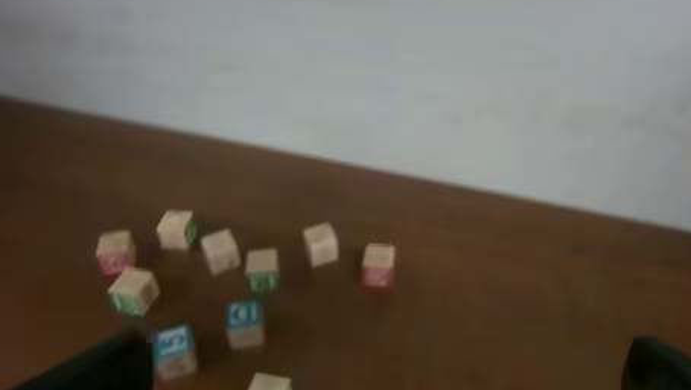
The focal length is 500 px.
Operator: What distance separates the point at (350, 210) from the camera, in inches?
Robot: ~24.2 inches.
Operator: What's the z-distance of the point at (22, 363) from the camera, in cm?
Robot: ~47.2 centimeters.
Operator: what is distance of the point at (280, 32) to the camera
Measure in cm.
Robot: ~59.8 centimeters.
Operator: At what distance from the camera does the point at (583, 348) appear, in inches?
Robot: ~18.1 inches.
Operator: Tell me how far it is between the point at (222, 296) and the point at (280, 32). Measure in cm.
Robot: ~31.3 centimeters.
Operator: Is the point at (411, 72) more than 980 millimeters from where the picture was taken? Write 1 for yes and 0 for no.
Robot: 0
